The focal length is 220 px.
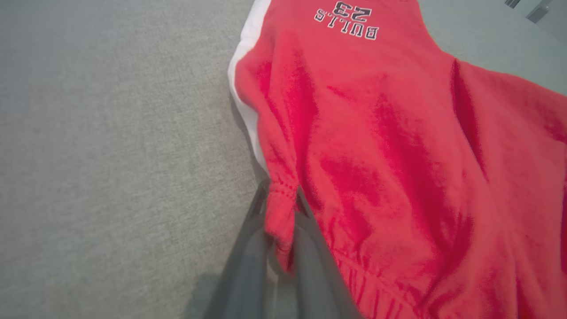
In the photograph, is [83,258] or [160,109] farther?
[160,109]

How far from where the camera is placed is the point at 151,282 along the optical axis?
8.7 centimetres

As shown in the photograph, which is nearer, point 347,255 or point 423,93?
point 347,255

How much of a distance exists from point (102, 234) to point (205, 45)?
13.5 cm

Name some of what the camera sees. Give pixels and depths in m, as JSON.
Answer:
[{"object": "garment", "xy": [376, 132], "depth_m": 0.127}]

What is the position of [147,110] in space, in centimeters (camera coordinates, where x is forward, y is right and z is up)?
(12.0, -7.5, 3.3)

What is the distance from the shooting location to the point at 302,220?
3.16 inches

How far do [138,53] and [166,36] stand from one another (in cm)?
2.5

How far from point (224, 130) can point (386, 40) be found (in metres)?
0.159

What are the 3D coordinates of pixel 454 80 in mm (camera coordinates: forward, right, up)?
(172, 140, 72)

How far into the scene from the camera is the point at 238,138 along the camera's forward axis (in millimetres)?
123

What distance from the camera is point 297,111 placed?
125 mm

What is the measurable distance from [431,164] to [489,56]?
0.230 m

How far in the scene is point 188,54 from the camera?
147mm

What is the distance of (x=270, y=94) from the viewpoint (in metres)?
0.125

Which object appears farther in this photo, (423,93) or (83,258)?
(423,93)

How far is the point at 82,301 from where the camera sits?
7.9cm

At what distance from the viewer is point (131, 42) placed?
14.4cm
